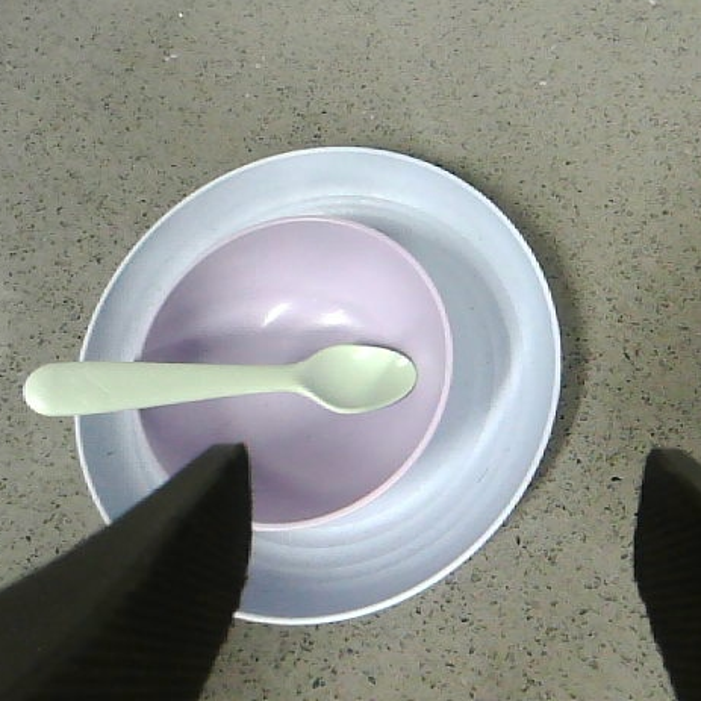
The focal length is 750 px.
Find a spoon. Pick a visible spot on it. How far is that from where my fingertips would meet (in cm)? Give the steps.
Where the fingertips would meet: at (450, 499), depth: about 12.0 cm
Spoon: at (353, 379), depth: about 33.6 cm
Forward = object depth - fingertip depth = 33.6 - 12.0 = 21.6 cm
Right of the fingertips: about -4.3 cm
Down from the fingertips: about 0.0 cm
Straight-line distance = sqrt(forward^2 + right^2 + down^2) = sqrt(21.6^2 + (-4.3)^2 + 0.0^2) = 22.0 cm
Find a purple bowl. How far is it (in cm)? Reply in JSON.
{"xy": [292, 288], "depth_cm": 35.6}
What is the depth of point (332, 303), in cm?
35.8
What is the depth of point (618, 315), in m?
0.353
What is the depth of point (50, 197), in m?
0.420
